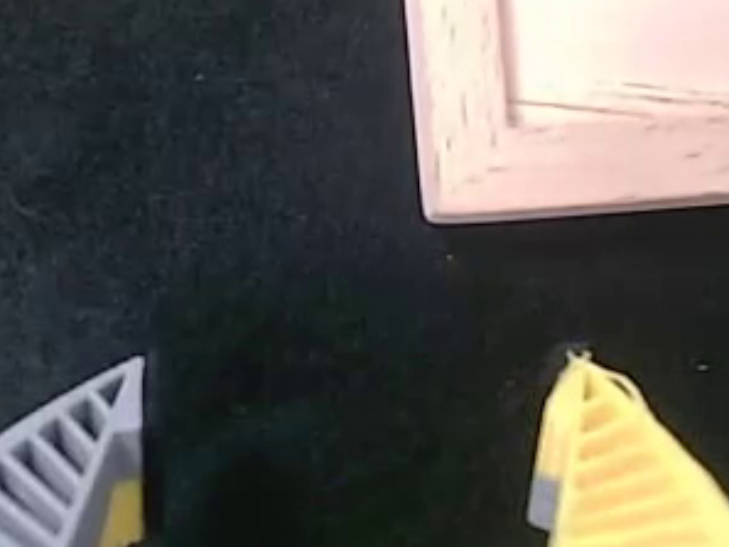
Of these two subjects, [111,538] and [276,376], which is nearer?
[111,538]

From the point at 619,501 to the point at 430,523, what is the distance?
35 millimetres

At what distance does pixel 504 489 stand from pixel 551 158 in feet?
0.132

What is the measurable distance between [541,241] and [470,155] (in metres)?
0.014

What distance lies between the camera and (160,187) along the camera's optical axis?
13.6 cm

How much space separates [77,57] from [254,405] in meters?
0.048

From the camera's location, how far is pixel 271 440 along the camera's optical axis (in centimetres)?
13.6

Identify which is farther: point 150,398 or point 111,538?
point 150,398

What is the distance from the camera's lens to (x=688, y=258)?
14.4cm

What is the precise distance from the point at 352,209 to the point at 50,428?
48mm

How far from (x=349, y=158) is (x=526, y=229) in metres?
0.023

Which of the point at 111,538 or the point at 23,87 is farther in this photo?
the point at 23,87

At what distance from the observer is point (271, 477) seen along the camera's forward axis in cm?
13.5

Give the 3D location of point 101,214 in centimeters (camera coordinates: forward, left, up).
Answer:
(13.4, 3.2, 0.7)

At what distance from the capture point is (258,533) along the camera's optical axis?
0.135 m

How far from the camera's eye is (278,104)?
0.138 metres

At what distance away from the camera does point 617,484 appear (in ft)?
0.363

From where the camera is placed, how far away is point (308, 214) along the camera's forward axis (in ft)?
0.453

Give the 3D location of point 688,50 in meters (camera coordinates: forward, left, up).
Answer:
(0.144, -0.039, 0.028)

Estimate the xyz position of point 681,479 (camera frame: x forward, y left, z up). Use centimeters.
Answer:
(11.1, -2.9, -1.9)

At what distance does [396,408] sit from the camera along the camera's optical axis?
5.44 inches
